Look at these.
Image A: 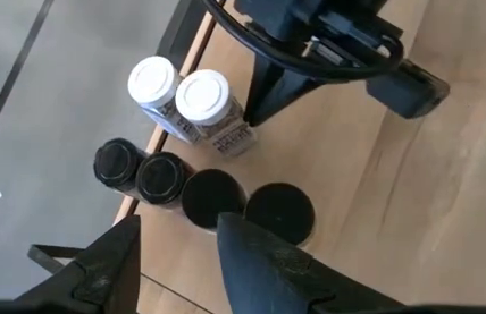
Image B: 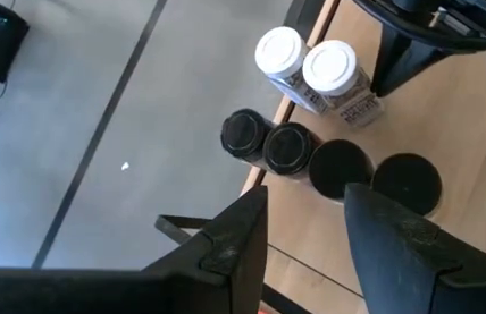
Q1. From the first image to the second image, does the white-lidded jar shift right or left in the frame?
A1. right

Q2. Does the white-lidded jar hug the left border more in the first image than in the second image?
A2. yes

